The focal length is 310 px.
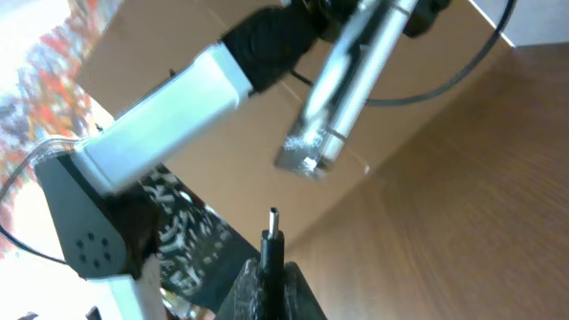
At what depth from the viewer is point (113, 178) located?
26.9 cm

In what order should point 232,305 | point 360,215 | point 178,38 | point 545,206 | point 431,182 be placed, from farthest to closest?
point 178,38, point 360,215, point 431,182, point 545,206, point 232,305

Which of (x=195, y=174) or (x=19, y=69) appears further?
(x=19, y=69)

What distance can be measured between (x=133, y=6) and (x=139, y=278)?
0.66 m

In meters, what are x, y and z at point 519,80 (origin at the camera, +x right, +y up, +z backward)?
(0.432, 0.146, -0.576)

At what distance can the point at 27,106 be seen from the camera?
6.752 feet

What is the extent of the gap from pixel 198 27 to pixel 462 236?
679 mm

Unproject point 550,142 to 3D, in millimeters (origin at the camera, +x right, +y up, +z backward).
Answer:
(351, 23, -414)

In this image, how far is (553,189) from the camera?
359 mm

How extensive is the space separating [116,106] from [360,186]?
650 mm

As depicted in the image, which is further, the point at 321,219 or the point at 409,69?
the point at 321,219

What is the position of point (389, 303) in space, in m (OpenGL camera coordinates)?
(0.145, -0.198, -0.427)

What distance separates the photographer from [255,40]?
25.6 cm

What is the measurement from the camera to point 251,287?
7.3cm

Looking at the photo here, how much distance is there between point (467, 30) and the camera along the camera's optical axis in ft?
2.29

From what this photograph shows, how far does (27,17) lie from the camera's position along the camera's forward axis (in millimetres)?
1847

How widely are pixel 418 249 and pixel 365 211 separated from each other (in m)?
0.21

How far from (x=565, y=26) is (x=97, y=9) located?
224.3cm

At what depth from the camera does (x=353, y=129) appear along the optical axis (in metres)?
0.78

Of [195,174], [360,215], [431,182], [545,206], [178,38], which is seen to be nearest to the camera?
[545,206]

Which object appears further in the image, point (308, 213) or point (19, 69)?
point (19, 69)

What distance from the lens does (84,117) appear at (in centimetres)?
206.3

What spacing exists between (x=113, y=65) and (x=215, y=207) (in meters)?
0.44
